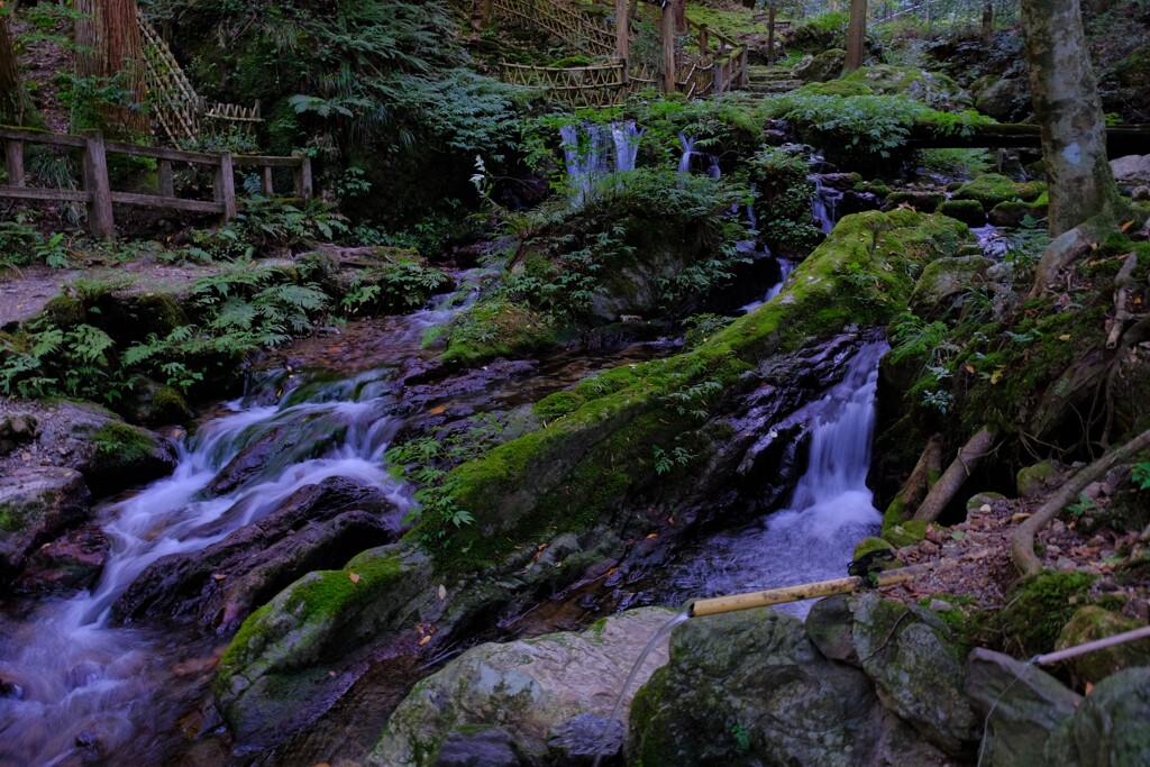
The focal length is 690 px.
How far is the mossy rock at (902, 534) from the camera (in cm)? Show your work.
Edges: (882, 537), (927, 523)
True size ≈ 28.3 cm
Size in pixels = √((927 - 882)² + (537 - 523)²) = 47 px
Distance from the camera = focal length · true size / size in pixels = 690 · 28.3 / 47 = 415.5 cm
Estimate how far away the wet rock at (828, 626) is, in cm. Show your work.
Edges: (844, 594), (844, 663)
True size ≈ 30.0 cm
Size in pixels = 663 - 594 = 69 px
Distance from the camera = focal length · true size / size in pixels = 690 · 30.0 / 69 = 300.0 cm
